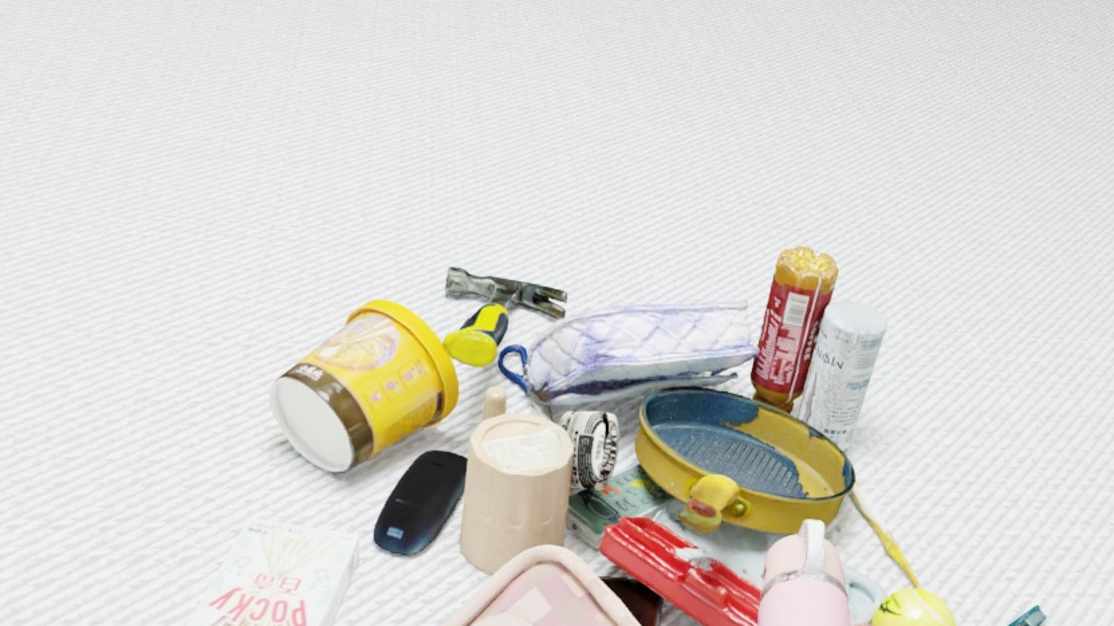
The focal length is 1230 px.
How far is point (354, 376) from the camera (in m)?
0.974
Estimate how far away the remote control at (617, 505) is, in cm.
105.8
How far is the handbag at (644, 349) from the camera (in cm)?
114.0
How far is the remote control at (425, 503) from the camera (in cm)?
100.8
